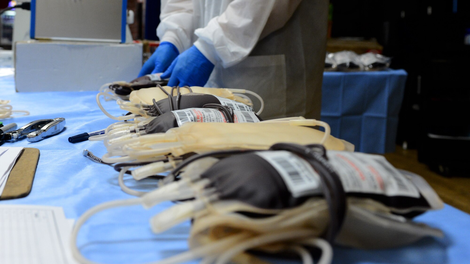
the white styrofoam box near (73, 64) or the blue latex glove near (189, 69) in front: The blue latex glove.
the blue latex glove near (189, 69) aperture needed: 0.092 metres.
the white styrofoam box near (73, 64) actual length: 0.414 metres.
